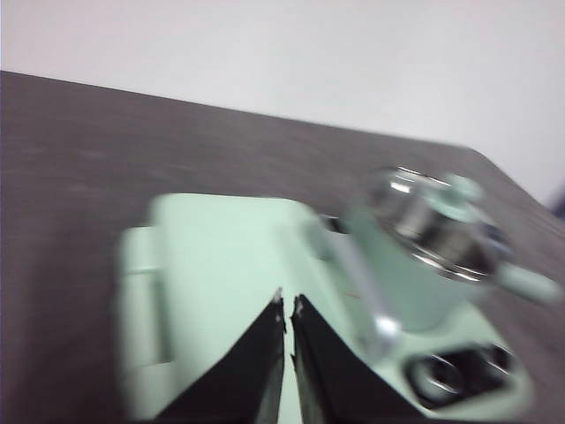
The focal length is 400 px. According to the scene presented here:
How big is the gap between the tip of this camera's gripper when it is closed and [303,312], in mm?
17

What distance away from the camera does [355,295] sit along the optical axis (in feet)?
1.017

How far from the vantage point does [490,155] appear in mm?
1094

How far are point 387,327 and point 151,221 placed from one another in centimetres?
21.1

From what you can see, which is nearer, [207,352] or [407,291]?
[207,352]

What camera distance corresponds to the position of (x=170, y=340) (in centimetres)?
26.9

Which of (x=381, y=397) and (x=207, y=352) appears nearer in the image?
(x=381, y=397)

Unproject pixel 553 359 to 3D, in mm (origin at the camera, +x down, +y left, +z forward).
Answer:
(193, -348, 529)

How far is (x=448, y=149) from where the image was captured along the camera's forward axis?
1.011 m

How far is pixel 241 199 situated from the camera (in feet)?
1.315

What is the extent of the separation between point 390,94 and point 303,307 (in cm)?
83.4

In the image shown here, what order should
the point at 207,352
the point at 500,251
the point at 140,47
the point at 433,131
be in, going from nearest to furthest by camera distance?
the point at 207,352, the point at 500,251, the point at 140,47, the point at 433,131

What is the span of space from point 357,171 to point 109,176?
427 mm

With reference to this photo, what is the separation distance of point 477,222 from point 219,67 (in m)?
0.500

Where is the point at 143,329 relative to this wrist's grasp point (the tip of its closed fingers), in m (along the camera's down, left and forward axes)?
(0.050, 0.101, 0.153)

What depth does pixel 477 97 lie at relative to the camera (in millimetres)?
948

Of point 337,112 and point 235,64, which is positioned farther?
point 337,112

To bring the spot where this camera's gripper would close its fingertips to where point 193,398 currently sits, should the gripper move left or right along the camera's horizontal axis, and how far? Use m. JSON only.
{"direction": "left", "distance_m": 0.018}

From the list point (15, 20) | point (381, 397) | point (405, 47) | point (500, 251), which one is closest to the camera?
point (381, 397)

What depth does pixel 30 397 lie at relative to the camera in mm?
287

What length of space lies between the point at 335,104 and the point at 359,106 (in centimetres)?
6.0

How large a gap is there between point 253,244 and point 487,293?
41.1 cm

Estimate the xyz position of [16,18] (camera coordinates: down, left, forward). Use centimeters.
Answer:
(-26.6, 37.4, 54.7)

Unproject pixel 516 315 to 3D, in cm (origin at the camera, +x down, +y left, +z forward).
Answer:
(14.7, -32.3, 57.4)

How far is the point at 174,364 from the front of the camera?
256 millimetres

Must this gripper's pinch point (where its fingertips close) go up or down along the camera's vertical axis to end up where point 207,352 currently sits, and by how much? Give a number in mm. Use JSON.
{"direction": "down", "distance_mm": 62}

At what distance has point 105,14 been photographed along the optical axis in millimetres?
583
